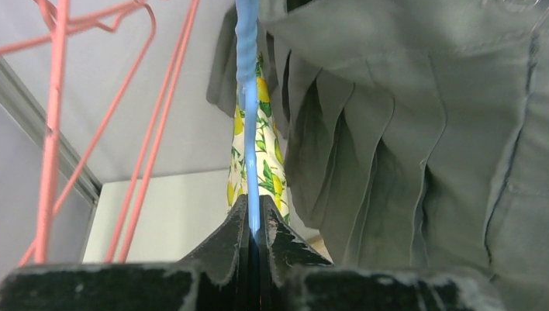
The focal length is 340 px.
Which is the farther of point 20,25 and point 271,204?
point 20,25

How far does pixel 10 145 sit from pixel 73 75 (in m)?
0.142

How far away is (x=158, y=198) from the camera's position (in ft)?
2.131

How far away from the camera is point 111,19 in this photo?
0.437 meters

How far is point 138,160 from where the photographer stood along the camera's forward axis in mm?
627

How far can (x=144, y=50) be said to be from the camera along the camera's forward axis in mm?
473

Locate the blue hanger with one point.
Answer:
(250, 128)

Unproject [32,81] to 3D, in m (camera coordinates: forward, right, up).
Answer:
(0.489, -0.366, 0.112)

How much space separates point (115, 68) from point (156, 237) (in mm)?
299

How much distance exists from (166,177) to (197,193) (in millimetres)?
82

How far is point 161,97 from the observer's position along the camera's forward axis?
1.757 feet

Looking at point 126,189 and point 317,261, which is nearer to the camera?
point 317,261

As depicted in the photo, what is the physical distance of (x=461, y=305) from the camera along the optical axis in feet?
0.104

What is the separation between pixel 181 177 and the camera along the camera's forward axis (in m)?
0.679

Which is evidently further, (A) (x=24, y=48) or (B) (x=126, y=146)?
(B) (x=126, y=146)

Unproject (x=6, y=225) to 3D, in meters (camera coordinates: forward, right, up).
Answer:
(0.460, -0.386, -0.100)

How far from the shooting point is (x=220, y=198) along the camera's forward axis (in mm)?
642

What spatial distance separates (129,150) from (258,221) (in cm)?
58.2
